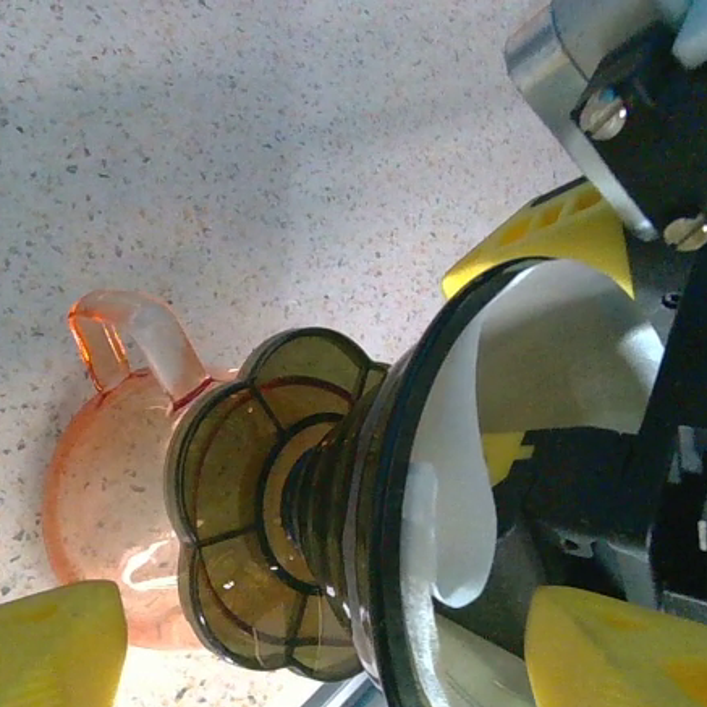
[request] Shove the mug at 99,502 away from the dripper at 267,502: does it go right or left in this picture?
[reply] left
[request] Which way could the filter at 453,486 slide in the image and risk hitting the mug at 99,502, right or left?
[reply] left
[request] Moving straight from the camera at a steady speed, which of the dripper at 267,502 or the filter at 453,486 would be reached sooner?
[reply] the filter
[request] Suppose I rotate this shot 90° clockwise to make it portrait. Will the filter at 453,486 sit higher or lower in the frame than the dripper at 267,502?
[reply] lower
